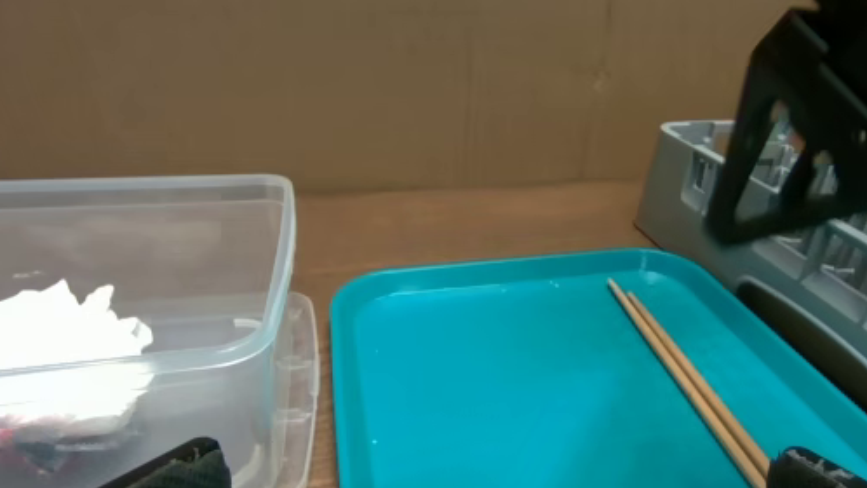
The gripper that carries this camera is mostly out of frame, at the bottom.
Determine whether the teal tray seen at (x=537, y=469) is within 44 cm of the end-effector fingertips. (Y/N)
Answer:
Y
How far ahead of the fingertips, along the gripper's axis, is the chopstick seen at (x=733, y=436)? (in centimetres) Reply in plain English.
Answer:
Something like 18.1 cm.
Work out how far left or right the chopstick seen at (x=733, y=436) is from the claw. (in centimetres) Reply in plain English.
Answer:
13.6 cm right, roughly.
